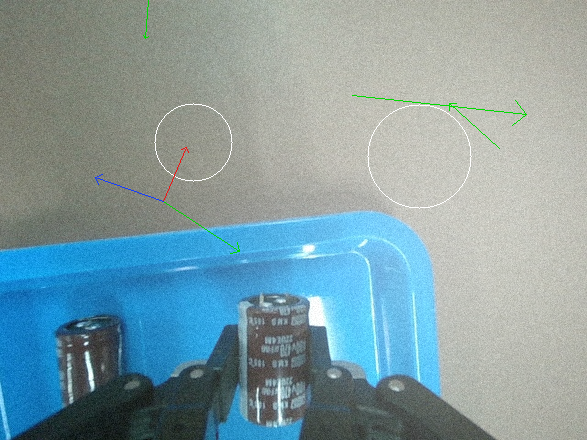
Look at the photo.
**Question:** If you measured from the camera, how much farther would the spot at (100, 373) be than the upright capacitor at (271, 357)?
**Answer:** The depth gap between the upright capacitor at (271, 357) and the farther spot at (100, 373) is 44 millimeters.

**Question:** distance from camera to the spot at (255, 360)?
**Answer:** The range from the camera to the spot at (255, 360) is 134 millimeters.

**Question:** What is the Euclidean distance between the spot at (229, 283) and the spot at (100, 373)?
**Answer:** The Euclidean distance from the spot at (229, 283) to the spot at (100, 373) measures 78 millimeters.

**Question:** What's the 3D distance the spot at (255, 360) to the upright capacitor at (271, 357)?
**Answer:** The spot at (255, 360) and the upright capacitor at (271, 357) are 7 millimeters apart.

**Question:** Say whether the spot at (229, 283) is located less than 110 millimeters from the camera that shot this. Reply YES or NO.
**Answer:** NO.

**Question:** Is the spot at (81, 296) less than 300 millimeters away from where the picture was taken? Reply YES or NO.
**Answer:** YES.

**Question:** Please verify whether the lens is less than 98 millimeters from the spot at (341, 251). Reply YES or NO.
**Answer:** NO.

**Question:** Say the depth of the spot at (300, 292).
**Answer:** The distance between the lens and the spot at (300, 292) is 208 millimeters.

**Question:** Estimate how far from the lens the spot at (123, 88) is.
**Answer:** Along the camera's viewing axis, the spot at (123, 88) is 192 millimeters out.

